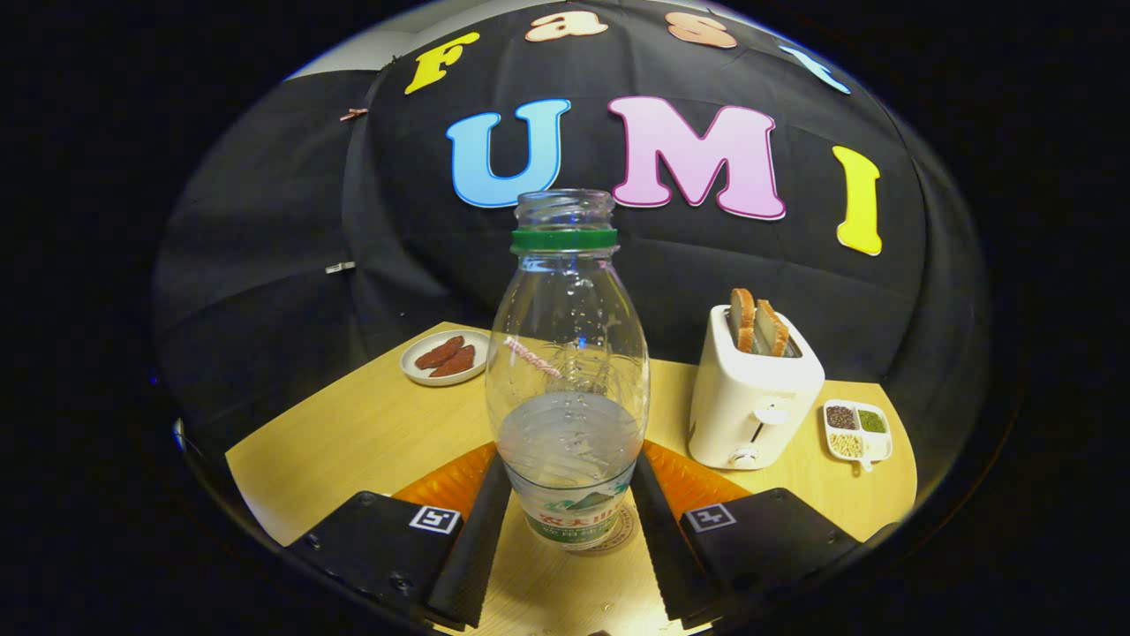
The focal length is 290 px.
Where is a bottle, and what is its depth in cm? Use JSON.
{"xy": [567, 352], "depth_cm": 8.4}
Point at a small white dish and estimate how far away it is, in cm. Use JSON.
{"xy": [477, 338], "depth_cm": 60.9}
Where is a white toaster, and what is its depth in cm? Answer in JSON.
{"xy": [755, 389], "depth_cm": 21.4}
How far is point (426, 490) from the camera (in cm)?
8.5
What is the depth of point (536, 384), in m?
0.086
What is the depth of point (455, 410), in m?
0.407
